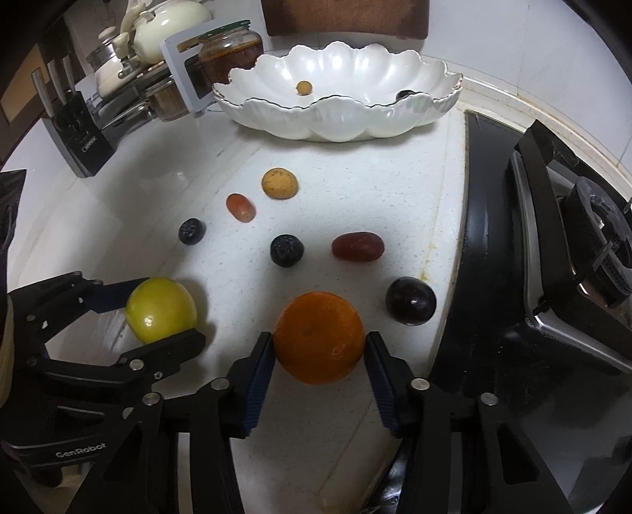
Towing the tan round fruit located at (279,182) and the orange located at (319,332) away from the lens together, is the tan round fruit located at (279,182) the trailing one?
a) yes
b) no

b

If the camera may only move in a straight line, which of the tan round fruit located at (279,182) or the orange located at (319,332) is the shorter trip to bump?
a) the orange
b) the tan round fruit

a

